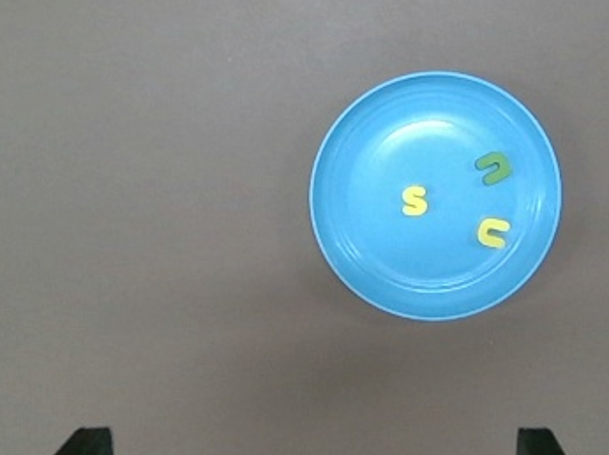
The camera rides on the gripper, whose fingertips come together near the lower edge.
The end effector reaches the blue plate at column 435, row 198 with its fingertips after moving 7.0 centimetres to the right, 1.6 centimetres up and 39.3 centimetres forward.
